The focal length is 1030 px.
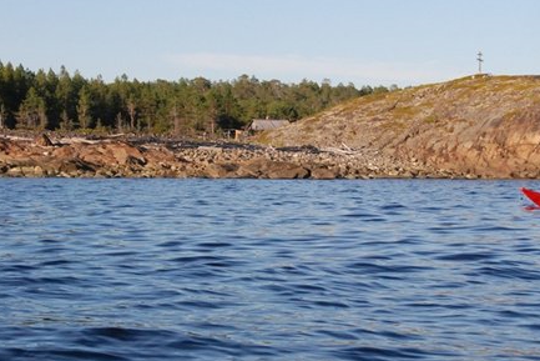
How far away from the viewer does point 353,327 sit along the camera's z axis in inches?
462

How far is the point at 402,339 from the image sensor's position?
1099 centimetres

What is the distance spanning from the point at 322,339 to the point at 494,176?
67549mm

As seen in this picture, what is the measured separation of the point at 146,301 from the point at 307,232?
11.7 metres

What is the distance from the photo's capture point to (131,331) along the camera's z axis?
11272mm

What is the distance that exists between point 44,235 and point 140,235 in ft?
6.87

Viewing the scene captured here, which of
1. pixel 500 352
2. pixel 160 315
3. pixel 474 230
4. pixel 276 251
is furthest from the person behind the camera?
pixel 474 230

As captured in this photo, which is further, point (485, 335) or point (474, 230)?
point (474, 230)

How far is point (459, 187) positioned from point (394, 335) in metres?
45.5

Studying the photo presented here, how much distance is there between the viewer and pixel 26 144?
73650mm

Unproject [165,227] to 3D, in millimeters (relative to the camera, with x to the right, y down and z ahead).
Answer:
(-2586, 1176, 25677)

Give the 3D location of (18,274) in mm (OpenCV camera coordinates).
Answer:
(-3886, 1449, 16162)

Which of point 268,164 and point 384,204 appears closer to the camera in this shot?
point 384,204

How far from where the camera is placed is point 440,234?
2471 centimetres

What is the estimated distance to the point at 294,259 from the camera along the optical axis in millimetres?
18764

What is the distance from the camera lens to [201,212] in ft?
104

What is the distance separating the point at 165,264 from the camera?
17.8 metres

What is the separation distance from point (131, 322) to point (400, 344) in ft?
10.3

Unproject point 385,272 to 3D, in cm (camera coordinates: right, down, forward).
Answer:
(191, 153, 1690)

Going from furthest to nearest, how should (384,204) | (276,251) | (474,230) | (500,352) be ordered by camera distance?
(384,204) → (474,230) → (276,251) → (500,352)

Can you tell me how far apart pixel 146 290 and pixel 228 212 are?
17.1 metres

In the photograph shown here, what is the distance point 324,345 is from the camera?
1062 cm

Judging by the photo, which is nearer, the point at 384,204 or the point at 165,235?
the point at 165,235
